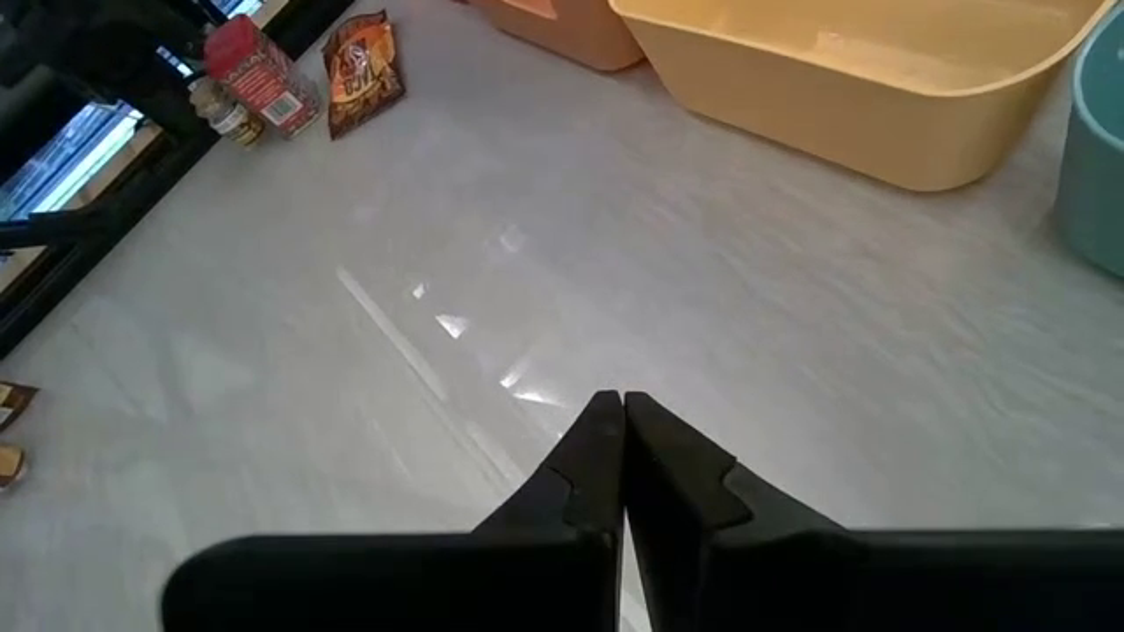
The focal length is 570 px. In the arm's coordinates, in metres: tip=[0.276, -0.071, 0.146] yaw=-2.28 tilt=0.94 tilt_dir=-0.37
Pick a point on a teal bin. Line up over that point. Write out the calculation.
Teal bin: at (1091, 190)
Going straight down, the gripper lands at: (752, 529)
Gap right in the picture ~ 0.132 m
Gap up in the picture ~ 0.092 m
Picture right, in the arm's axes = (cos(yaw), sin(yaw)) = (cos(-2.28), sin(-2.28)) = (-0.651, -0.759)
Picture up, in the arm's axes = (-sin(yaw), cos(yaw)) = (0.759, -0.651)
Move = gap right * picture right + gap up * picture up = 0.132 * (-0.651, -0.759) + 0.092 * (0.759, -0.651) = (-0.016, -0.160) m
Target = tip + move = (0.276, -0.071) + (-0.016, -0.160) = (0.260, -0.231) m
Length of the move = sqrt((-0.016)**2 + (-0.160)**2) = 0.161 m
Lined up to begin with (within 0.02 m)? 0.161 >= 0.02, so no
